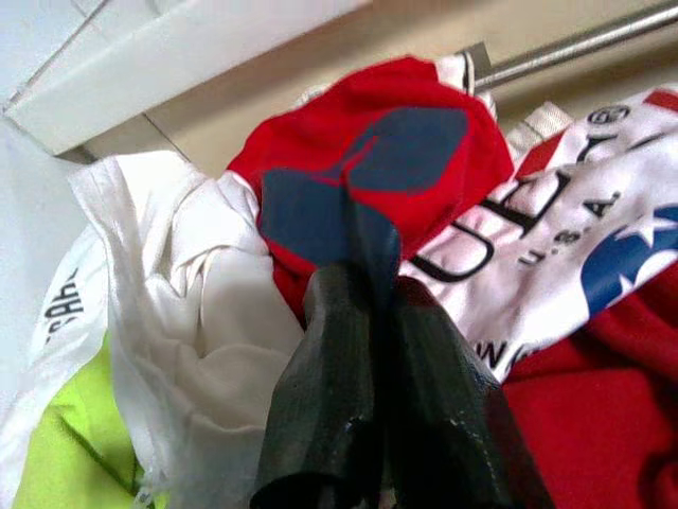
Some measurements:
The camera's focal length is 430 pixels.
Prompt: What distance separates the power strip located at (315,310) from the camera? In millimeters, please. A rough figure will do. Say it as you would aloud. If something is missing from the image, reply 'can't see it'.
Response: can't see it

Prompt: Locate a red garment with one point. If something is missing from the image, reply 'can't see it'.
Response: (424,106)

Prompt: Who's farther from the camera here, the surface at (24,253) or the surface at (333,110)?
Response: The surface at (24,253).

